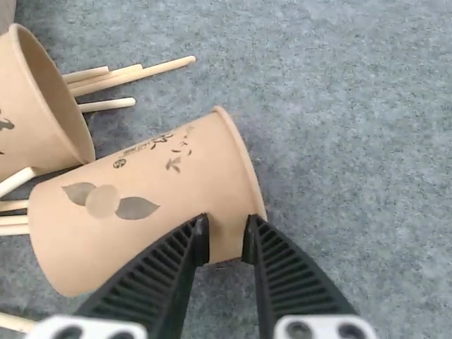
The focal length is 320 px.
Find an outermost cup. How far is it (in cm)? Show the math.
Location: (140, 205)
Opposite edges: (38, 263), (253, 170)
Size in the image = sqrt((253 - 38)^2 + (263 - 170)^2) = 234 px
Actual size ≈ 10.2 cm
Distance = focal length * actual size / size in the image = 320 * 10.2 / 234 = 13.9 cm
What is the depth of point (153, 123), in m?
0.223
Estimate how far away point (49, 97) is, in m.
0.202
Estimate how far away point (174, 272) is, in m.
0.098
